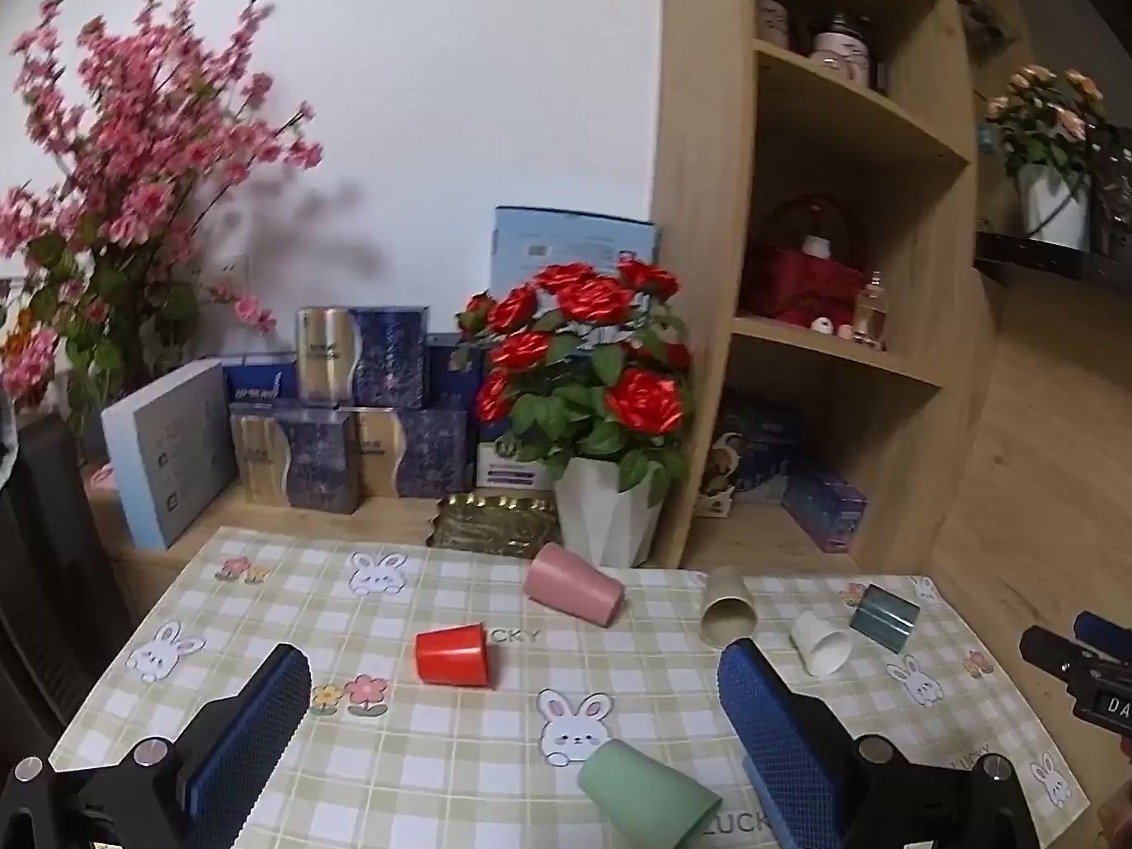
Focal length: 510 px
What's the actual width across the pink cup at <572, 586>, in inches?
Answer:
For the pink cup at <572, 586>, the width is 2.6 inches.
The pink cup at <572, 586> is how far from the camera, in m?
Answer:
Seen from the camera, the pink cup at <572, 586> lies at a depth of 0.567 metres.
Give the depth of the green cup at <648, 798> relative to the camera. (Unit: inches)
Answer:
The estimated depth of the green cup at <648, 798> from the camera is 12.3 inches.
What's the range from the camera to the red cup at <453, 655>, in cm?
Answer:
Looking through the camera, the red cup at <453, 655> is about 45.4 centimetres away.
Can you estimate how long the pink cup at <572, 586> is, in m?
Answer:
The true length of the pink cup at <572, 586>, not its pixel size, is 0.116 metres.
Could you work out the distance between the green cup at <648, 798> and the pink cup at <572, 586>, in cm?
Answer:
The straight-line distance between the green cup at <648, 798> and the pink cup at <572, 586> is 28.2 centimetres.
